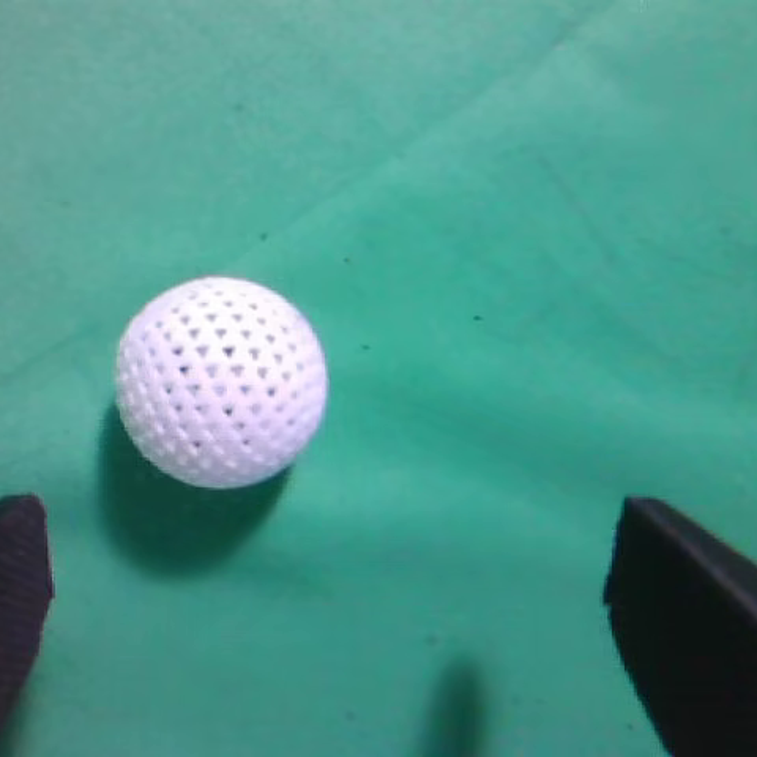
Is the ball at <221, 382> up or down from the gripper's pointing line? up
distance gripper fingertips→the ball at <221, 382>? 3.4 centimetres
